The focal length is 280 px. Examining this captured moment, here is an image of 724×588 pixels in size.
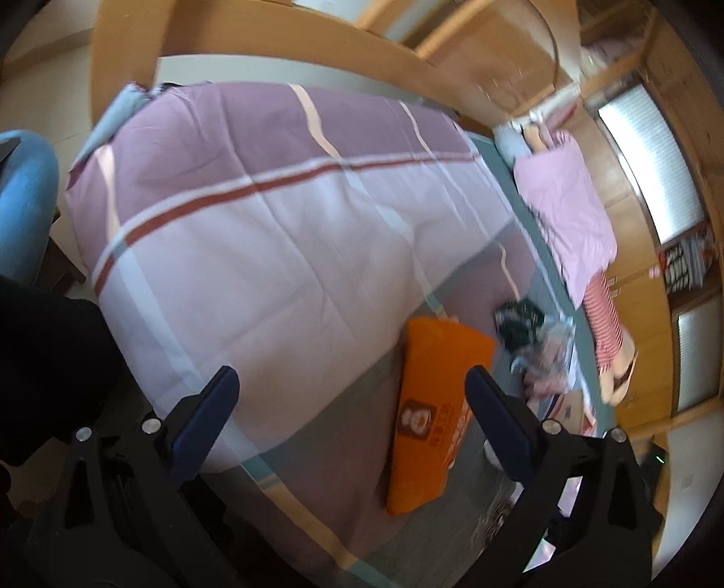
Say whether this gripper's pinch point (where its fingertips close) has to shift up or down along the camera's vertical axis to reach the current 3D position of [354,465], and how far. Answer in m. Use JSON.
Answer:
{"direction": "down", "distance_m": 0.083}

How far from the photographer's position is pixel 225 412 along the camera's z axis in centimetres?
9.2

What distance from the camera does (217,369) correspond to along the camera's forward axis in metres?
0.14

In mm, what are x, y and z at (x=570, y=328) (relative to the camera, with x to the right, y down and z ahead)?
(312, 54, 302)

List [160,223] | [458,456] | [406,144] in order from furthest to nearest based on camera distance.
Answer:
[406,144]
[458,456]
[160,223]

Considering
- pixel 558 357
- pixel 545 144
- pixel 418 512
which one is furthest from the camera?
pixel 545 144

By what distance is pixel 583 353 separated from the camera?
615 millimetres

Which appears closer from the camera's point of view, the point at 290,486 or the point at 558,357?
the point at 290,486

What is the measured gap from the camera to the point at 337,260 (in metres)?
0.21

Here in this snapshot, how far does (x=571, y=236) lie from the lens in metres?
0.62

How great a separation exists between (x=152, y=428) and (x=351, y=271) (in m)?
0.17

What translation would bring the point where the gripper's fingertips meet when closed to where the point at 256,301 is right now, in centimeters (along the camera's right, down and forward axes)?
(-5.8, -2.8, 3.3)

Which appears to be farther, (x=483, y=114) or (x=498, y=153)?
(x=498, y=153)

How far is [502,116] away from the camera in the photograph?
2.163 feet

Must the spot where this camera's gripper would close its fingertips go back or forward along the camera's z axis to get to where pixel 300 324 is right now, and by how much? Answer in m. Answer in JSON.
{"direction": "forward", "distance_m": 0.045}

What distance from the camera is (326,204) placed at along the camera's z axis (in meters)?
0.22

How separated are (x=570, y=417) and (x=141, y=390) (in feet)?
1.40

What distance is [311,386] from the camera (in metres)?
0.17

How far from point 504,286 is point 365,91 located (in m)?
0.35

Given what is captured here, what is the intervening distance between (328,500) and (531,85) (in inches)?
37.78

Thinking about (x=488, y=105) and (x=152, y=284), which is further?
(x=488, y=105)

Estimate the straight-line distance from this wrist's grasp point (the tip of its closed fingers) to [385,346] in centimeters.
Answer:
8.1

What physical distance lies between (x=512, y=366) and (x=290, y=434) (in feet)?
0.98

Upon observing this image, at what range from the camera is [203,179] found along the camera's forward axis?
0.542 ft

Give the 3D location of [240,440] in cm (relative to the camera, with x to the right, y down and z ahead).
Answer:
(-6.4, 8.6, 13.4)

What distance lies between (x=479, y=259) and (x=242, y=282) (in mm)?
299

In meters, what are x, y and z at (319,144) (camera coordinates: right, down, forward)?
(-0.030, -0.139, 0.239)
